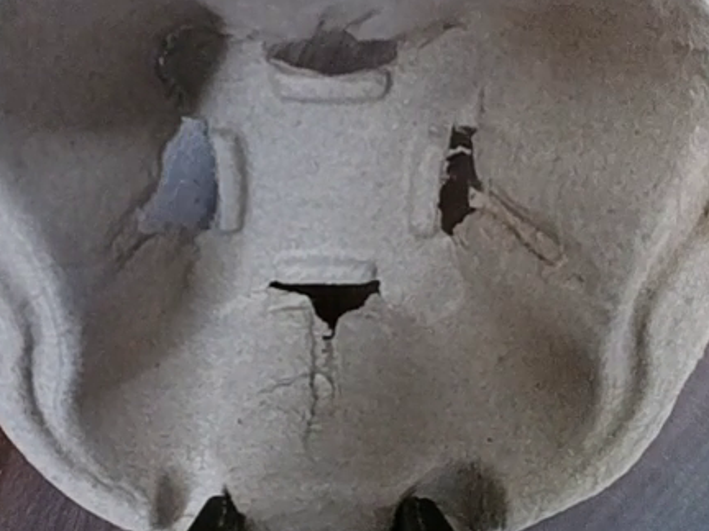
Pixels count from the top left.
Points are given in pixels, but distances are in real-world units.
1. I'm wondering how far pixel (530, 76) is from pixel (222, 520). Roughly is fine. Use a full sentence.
The direct distance between pixel (222, 520) and pixel (530, 76) works out to 85 mm.
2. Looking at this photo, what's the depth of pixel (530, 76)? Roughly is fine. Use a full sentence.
The distance from the camera to pixel (530, 76) comes out to 79 mm.
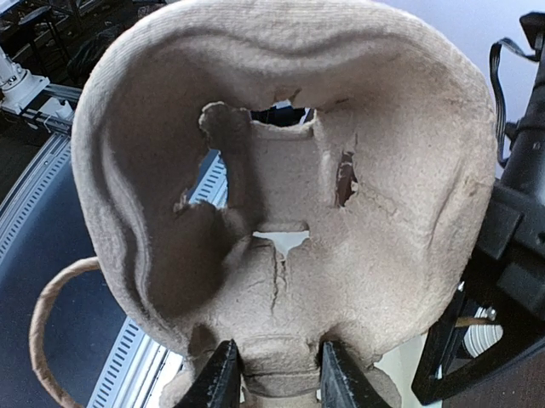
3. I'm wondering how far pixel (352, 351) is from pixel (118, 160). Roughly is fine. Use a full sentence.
The direct distance between pixel (118, 160) and pixel (352, 351) works out to 87 mm.
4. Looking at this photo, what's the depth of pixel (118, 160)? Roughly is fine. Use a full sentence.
The distance from the camera to pixel (118, 160) comes out to 55 mm.
